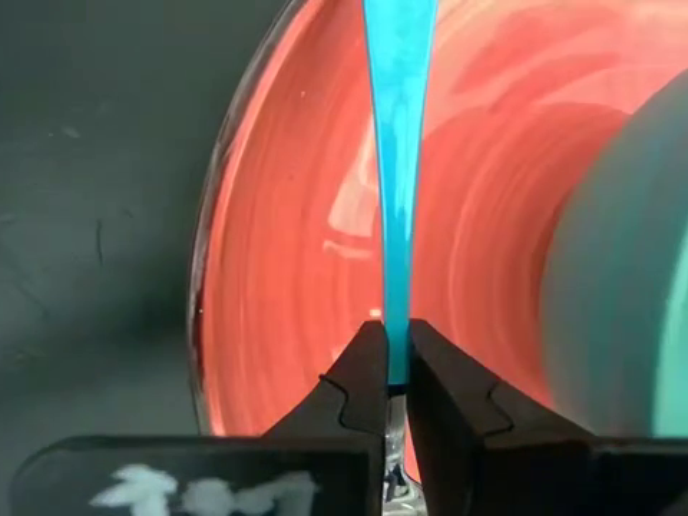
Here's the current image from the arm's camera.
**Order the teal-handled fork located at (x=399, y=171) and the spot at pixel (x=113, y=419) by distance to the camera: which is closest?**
the teal-handled fork located at (x=399, y=171)

